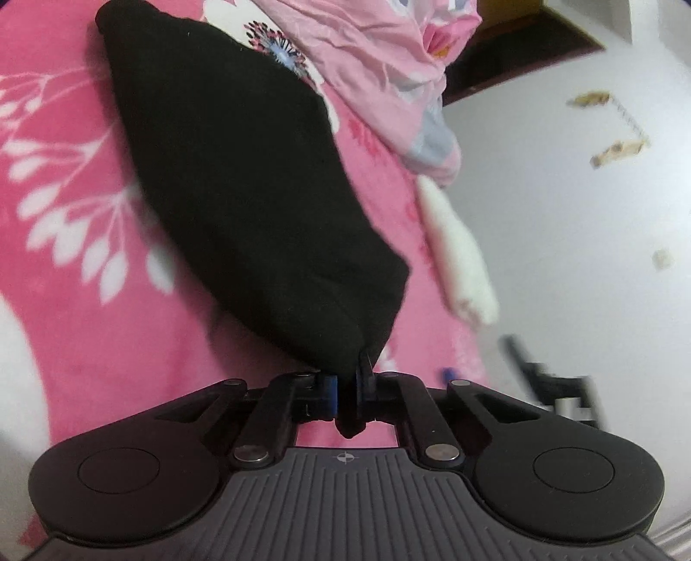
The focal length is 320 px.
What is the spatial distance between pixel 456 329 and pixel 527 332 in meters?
0.947

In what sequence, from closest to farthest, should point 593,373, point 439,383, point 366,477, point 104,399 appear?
point 366,477 → point 104,399 → point 439,383 → point 593,373

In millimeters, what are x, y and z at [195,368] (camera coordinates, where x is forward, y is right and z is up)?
(126, -65, -36)

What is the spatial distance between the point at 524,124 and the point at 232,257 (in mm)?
1979

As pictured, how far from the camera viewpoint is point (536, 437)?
63 millimetres

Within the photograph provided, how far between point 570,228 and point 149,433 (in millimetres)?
1656

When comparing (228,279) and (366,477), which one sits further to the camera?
(228,279)

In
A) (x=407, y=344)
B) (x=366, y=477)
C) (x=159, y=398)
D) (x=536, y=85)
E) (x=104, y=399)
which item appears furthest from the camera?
(x=536, y=85)

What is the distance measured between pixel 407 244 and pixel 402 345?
19.4 cm

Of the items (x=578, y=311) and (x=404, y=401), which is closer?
(x=404, y=401)

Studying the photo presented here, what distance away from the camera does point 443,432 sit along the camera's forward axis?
7.0 centimetres

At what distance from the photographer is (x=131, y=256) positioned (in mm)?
114

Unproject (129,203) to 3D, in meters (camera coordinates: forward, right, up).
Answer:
(0.119, -0.097, 0.037)

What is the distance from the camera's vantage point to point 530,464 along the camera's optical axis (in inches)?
2.15

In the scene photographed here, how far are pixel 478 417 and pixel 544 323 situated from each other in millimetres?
1439

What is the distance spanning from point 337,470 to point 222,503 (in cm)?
2.4

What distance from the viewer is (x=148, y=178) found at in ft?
0.401

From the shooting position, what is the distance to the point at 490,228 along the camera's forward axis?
1.493 meters

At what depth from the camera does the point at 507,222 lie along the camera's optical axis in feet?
4.768

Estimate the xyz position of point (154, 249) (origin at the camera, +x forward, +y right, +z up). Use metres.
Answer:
(0.126, -0.085, 0.016)

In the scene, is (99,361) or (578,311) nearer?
(99,361)

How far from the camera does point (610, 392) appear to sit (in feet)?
3.187

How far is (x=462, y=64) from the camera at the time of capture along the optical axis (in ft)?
6.437
